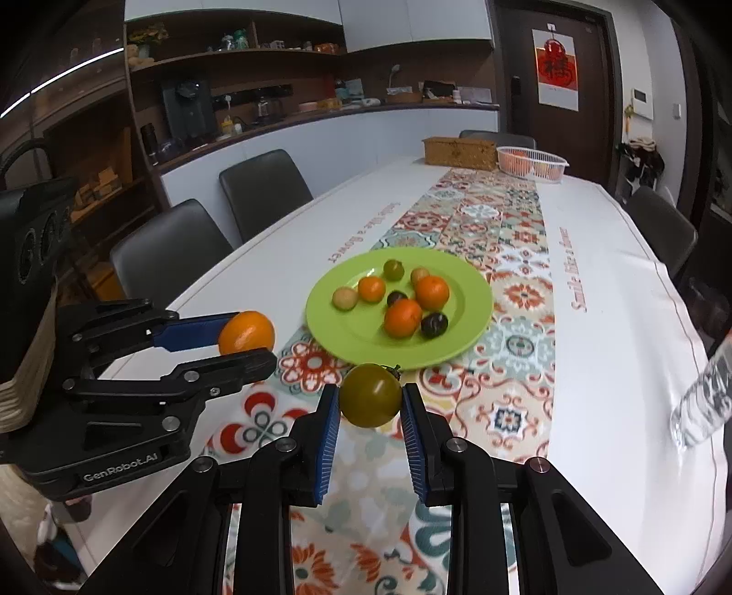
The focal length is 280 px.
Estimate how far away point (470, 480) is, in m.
0.06
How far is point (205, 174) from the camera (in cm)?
82.4
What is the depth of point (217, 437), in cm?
23.1
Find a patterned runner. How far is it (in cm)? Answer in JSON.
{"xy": [369, 540], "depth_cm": 15.5}
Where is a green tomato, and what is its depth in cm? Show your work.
Position in the image: (369, 393)
Endpoints: (370, 363), (370, 427)
Apparent span = 427 − 363 = 64 px
Physical span ≈ 2.7 cm
Distance = focal length × physical span ÷ apparent span = 280 × 2.7 ÷ 64 = 11.8 cm
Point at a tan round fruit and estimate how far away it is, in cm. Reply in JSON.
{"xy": [344, 300], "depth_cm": 32.7}
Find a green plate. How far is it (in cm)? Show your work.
Position in the image: (354, 335)
Endpoints: (307, 302), (491, 313)
Apparent span = √((491 − 307)² + (313 − 302)²) = 184 px
Physical span ≈ 21.3 cm
Distance = focal length × physical span ÷ apparent span = 280 × 21.3 ÷ 184 = 32.4 cm
